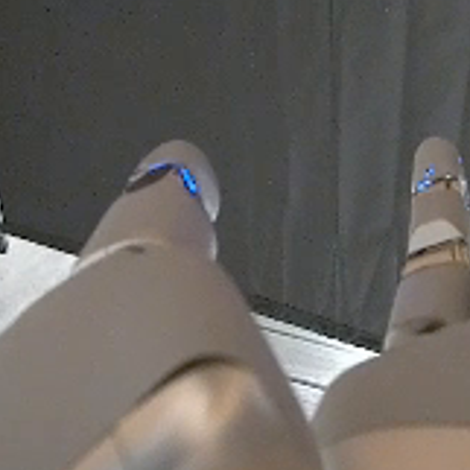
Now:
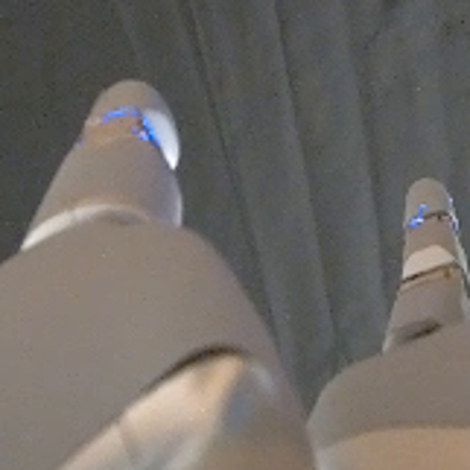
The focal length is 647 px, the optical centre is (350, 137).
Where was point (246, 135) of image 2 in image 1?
[356, 3]
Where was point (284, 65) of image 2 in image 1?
out of view
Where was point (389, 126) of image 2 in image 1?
out of view
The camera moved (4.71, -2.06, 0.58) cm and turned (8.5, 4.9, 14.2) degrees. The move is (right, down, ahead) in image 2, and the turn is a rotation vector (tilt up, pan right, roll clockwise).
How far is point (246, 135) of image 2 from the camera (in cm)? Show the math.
In image 1: (356, 3)
Lens distortion: small, but non-square pixels can throw off triangulation
Estimated depth ≈ 83.2 cm
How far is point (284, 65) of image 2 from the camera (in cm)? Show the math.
In image 1: out of view, so can't triangulate
Estimated depth ≈ 79.5 cm
